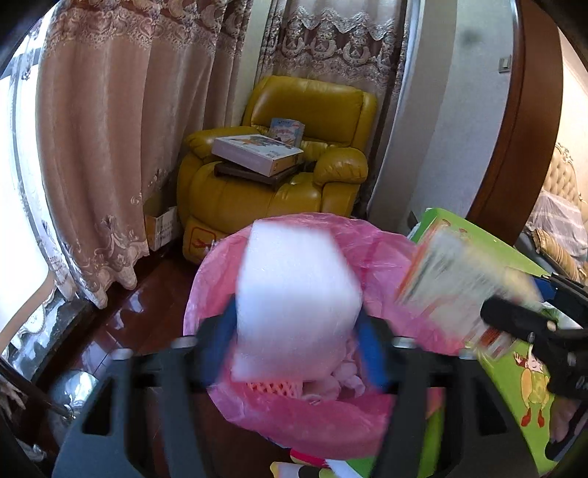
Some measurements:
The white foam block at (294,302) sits 9.0 cm from the camera.
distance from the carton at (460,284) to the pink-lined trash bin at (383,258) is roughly 13.4 cm
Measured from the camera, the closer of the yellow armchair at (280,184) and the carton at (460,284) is the carton.
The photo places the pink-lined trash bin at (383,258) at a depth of 24.6 cm.
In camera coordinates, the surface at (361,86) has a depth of 130.8 cm.
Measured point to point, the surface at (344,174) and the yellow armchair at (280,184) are 26.9 cm apart.
